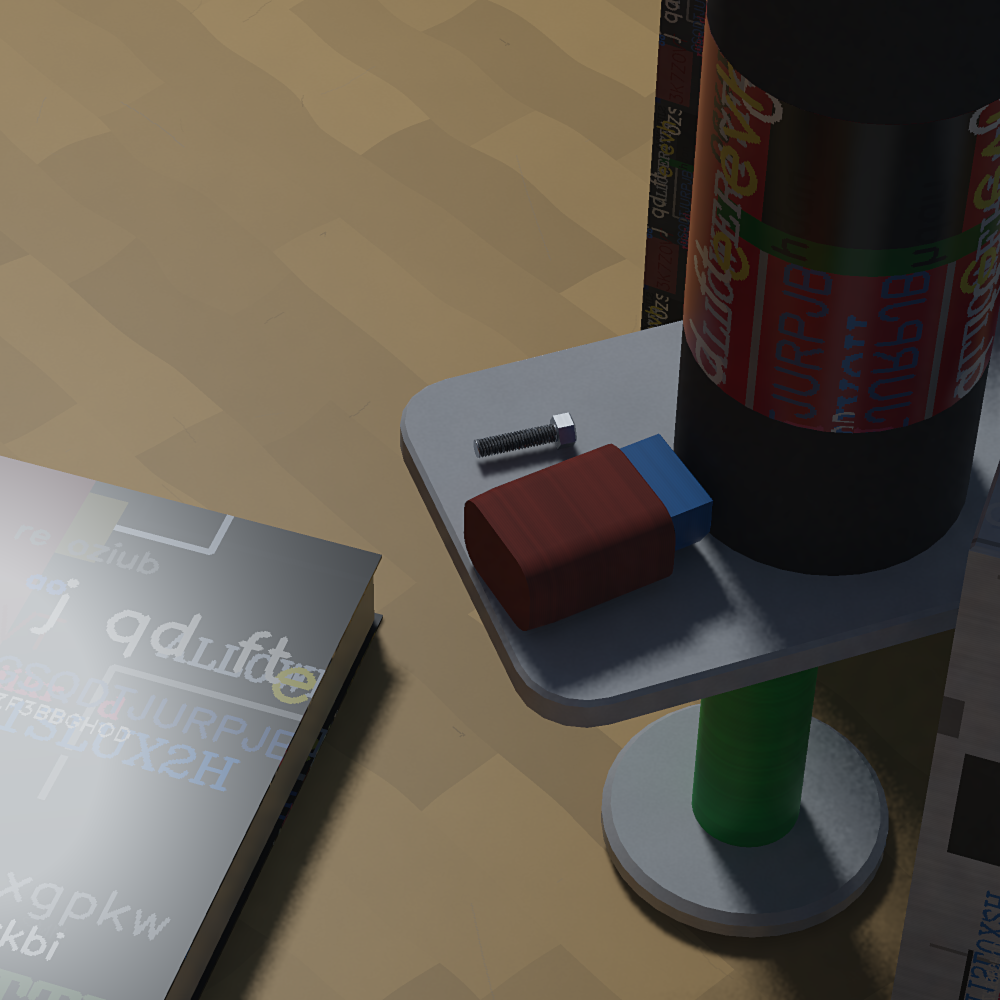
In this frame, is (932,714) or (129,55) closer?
(932,714)

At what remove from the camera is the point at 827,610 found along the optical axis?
0.644 metres

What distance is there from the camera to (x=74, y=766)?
738 mm

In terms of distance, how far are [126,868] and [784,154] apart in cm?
23.8

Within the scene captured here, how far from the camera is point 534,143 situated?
0.921 meters

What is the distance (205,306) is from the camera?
87.4cm

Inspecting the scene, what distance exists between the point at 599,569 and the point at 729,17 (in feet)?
0.379

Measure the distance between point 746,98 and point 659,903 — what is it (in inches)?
8.89

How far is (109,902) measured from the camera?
71.2cm

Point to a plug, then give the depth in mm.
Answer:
[585, 530], 632 mm

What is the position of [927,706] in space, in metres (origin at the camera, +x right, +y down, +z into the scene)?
(0.101, 0.049, 0.783)

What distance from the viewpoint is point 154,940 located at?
2.315 ft

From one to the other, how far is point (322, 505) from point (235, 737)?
0.097 m

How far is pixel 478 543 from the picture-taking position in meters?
0.643

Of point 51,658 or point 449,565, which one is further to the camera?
point 449,565

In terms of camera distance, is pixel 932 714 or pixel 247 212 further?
pixel 247 212

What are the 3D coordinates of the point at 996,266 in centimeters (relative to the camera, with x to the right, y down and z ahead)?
(9.1, -4.3, 60.9)

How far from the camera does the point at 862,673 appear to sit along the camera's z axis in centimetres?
79.0
